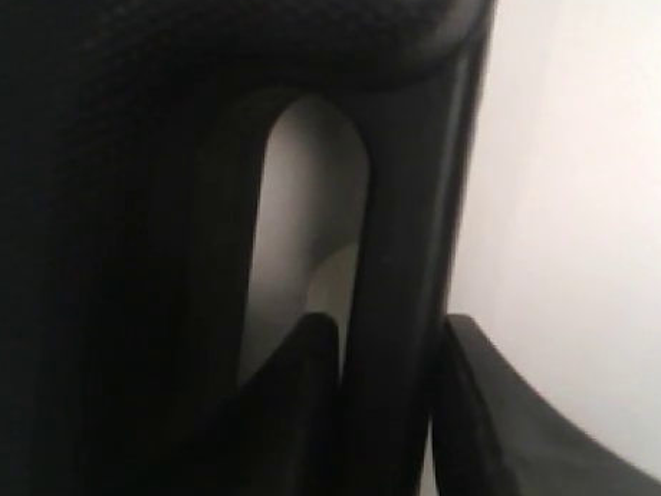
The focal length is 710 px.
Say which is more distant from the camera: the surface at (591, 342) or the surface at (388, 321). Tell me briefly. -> The surface at (591, 342) is farther.
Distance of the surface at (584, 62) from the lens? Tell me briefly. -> Depth: 0.13 m.
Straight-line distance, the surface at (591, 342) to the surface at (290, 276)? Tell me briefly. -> It's about 0.06 m.
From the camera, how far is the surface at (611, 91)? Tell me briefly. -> I'd estimate 0.13 m.
